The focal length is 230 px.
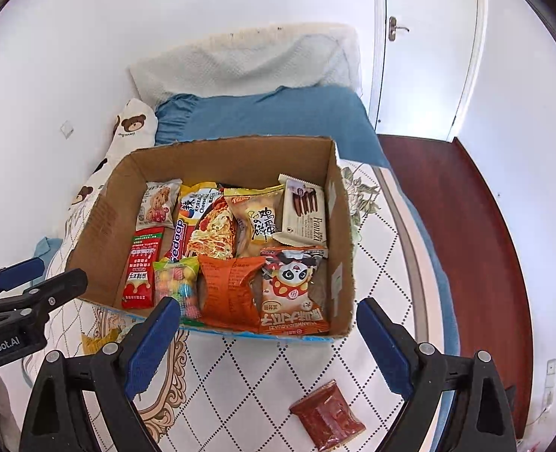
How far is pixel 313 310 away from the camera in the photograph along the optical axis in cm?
24.5

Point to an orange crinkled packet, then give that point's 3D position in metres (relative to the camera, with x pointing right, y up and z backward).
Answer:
(228,291), at (-0.055, -0.072, -0.245)

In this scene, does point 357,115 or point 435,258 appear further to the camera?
point 357,115

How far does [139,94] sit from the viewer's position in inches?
51.53

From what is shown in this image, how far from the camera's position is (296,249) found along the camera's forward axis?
28.4cm

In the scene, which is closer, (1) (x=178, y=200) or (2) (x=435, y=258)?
(2) (x=435, y=258)

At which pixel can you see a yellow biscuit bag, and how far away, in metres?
(258,216), 0.299 metres

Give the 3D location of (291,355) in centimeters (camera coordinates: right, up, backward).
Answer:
(1.7, -15.3, -24.5)

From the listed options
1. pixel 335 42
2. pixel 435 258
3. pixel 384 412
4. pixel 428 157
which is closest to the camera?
pixel 384 412

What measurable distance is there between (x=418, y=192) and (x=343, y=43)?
1057 mm

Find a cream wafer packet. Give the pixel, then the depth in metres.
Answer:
(302, 216), 0.308 metres

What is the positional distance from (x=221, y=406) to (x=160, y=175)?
36.8 centimetres

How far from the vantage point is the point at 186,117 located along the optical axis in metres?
1.249

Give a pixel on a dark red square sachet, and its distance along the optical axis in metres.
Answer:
(327, 416), 0.198 metres

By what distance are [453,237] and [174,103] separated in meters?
2.004

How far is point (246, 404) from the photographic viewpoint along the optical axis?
0.698ft

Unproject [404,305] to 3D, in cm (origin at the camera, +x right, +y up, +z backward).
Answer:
(16.1, -9.8, -25.0)

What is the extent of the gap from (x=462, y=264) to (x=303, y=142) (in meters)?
1.313

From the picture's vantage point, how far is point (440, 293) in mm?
248

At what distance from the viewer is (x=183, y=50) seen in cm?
108.7

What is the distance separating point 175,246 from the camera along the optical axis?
0.295 meters

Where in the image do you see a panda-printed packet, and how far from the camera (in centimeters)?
(293, 291), 24.9 centimeters
